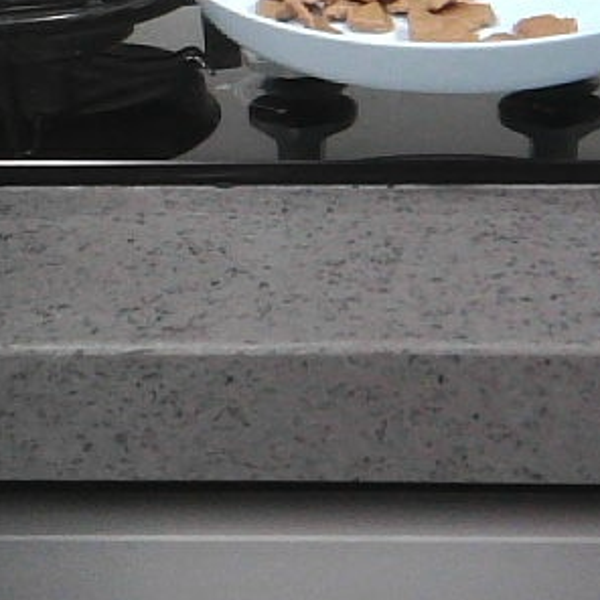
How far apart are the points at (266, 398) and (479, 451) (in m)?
0.053
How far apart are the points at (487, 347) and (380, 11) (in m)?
0.118
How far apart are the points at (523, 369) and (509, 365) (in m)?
0.004
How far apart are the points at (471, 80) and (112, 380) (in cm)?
11.7
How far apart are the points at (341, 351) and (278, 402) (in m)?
0.021
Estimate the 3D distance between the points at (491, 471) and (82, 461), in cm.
10.1
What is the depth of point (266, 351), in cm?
23.4
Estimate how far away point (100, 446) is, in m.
0.246
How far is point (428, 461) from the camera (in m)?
0.245
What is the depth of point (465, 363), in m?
0.235
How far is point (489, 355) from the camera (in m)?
0.234
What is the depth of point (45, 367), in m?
0.237
